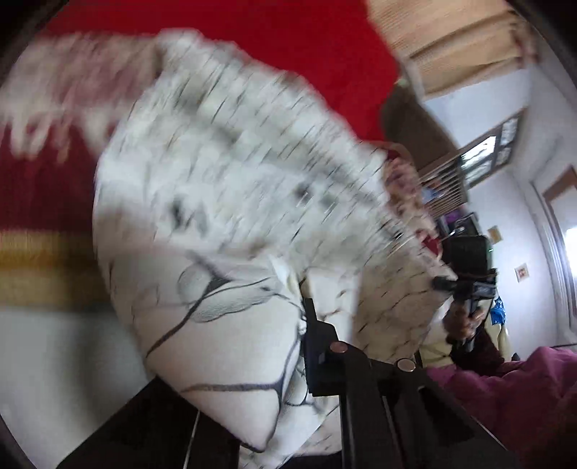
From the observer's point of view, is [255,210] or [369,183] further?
[369,183]

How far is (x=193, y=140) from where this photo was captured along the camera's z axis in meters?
0.176

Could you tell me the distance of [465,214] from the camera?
3.317 metres

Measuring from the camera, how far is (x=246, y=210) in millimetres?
208

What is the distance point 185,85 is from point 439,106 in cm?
190.4

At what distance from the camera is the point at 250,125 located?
0.215 meters

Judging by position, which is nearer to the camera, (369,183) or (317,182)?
(317,182)

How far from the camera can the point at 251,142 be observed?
8.83 inches

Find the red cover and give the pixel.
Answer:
(288, 47)

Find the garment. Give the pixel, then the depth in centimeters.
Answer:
[230,201], 19.6 centimeters

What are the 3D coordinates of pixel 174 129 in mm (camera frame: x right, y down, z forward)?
(-102, -108, 163)

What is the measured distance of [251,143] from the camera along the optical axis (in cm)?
22.4

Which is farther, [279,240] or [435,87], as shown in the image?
[435,87]

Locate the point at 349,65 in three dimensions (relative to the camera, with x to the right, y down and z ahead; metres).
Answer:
(0.227, -0.658, 0.574)

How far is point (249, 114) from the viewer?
0.683 feet

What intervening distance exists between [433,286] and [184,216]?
1.091 feet

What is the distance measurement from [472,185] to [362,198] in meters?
4.617

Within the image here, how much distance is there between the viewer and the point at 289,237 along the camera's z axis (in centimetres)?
24.4

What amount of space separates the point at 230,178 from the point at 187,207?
2.17 inches

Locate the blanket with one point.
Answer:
[43,187]
